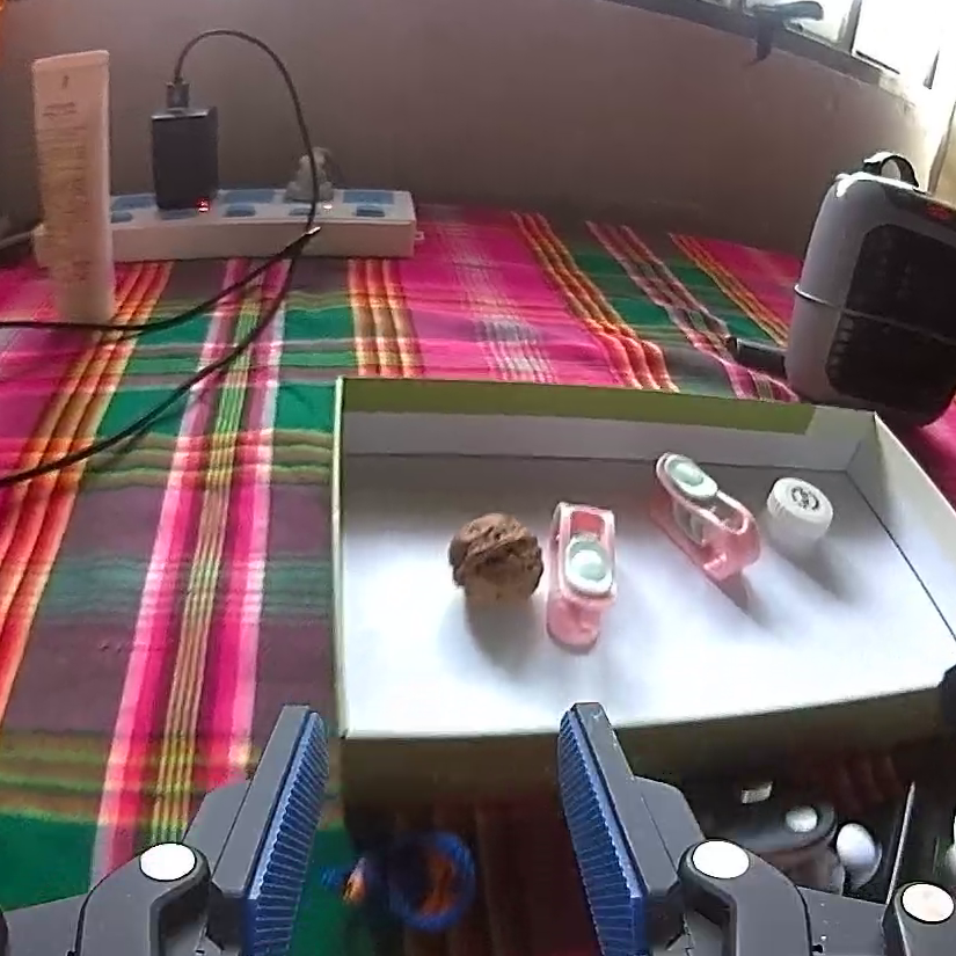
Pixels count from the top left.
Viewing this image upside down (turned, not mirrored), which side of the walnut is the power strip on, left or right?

Right

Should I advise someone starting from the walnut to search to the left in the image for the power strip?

Yes

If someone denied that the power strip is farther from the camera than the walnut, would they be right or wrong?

Wrong

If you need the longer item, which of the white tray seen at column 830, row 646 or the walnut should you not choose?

The walnut

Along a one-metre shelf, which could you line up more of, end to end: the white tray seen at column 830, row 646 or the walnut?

The walnut

